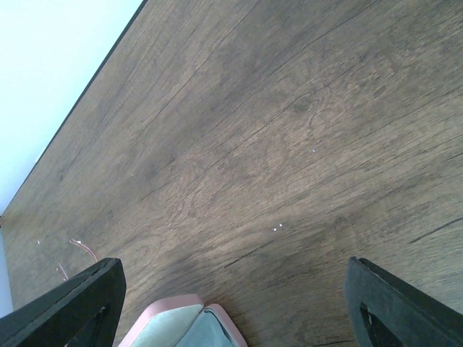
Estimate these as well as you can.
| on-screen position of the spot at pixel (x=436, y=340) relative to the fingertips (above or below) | below |
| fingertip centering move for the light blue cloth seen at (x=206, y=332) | 3.1 centimetres left, 23.7 centimetres down |
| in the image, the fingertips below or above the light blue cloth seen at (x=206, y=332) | above |
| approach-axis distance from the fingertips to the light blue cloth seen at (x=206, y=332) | 14.6 centimetres |
